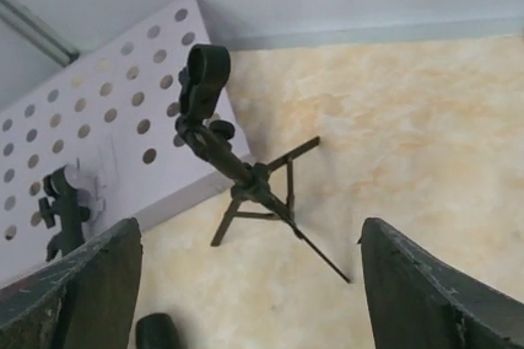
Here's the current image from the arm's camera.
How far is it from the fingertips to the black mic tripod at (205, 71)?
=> approx 21.9cm
